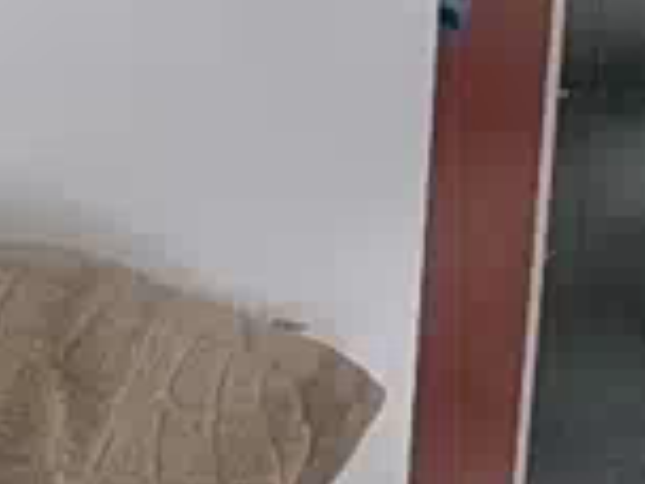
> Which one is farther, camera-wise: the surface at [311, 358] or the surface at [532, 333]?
The surface at [532, 333].
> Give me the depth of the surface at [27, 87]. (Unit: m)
About 0.270 m.
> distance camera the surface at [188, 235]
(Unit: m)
About 0.340 m.
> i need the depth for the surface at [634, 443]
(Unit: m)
About 4.572 m.
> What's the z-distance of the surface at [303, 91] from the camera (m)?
About 0.389 m.
